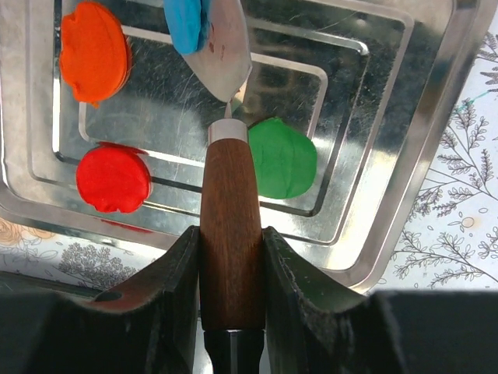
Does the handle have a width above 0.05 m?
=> No.
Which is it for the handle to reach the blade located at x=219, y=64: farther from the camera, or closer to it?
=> farther
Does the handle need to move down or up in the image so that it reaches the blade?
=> up
